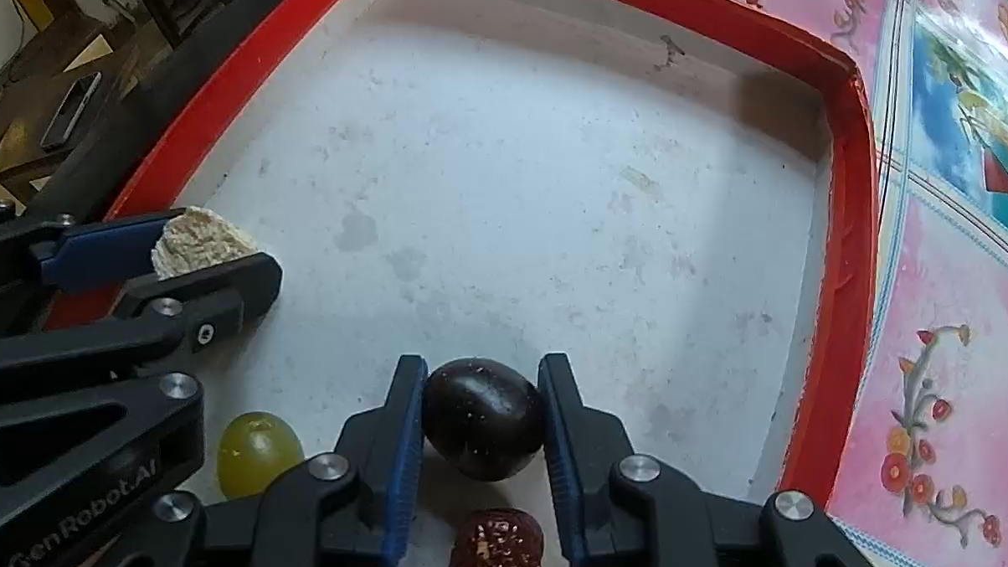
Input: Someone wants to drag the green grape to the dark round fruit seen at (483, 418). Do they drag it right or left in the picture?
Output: right
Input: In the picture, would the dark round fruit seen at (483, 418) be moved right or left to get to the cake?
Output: left
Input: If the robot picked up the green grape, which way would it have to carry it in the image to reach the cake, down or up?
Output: up
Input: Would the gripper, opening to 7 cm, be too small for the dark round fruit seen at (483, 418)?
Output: no
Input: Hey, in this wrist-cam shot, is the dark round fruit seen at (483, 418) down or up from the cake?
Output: down
